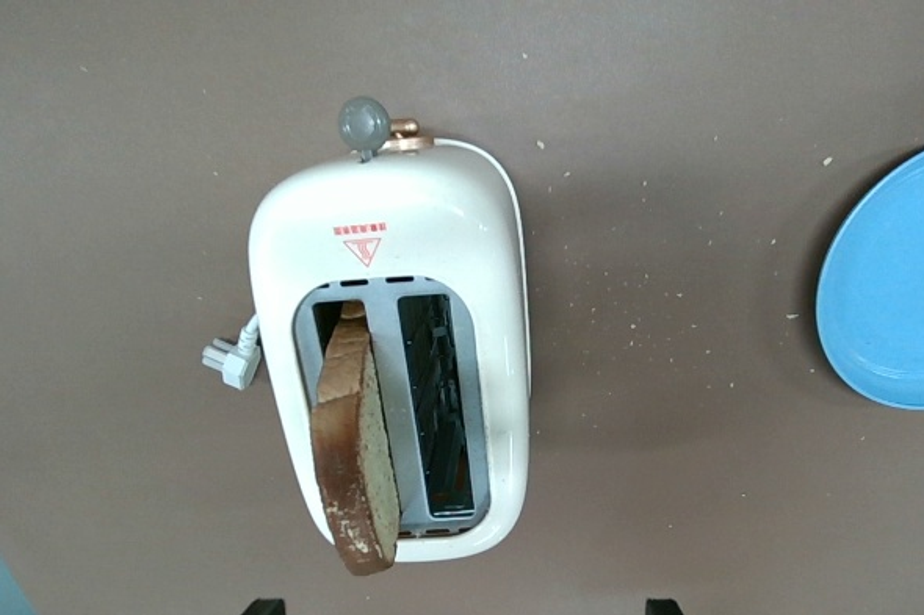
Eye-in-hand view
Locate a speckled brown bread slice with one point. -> (356, 454)
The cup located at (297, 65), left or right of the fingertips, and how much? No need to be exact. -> I can't spot any cup.
